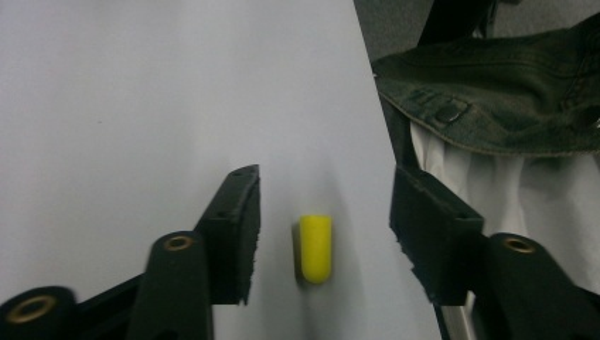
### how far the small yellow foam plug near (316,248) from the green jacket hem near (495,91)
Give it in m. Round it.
The distance is about 0.27 metres.

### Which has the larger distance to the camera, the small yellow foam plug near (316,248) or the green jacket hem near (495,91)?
The green jacket hem is the farther one.

